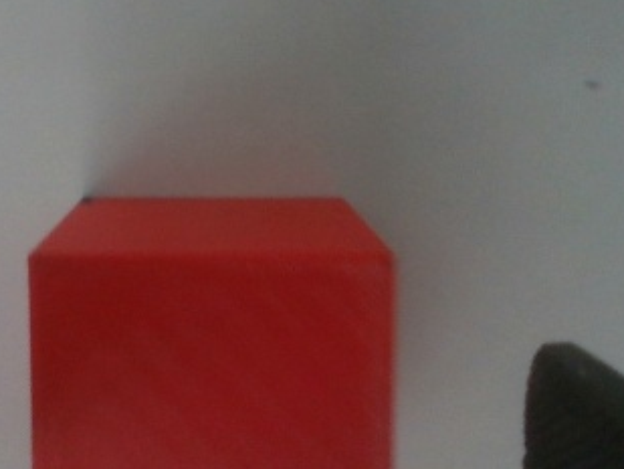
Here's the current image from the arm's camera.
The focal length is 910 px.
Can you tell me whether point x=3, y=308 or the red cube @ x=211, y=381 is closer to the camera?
The red cube @ x=211, y=381.
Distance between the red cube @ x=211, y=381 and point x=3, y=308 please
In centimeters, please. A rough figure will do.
7 cm.
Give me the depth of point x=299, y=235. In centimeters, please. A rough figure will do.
14 cm.
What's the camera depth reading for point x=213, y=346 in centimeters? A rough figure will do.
12 cm.
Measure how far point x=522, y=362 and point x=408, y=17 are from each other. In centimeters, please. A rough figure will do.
7 cm.
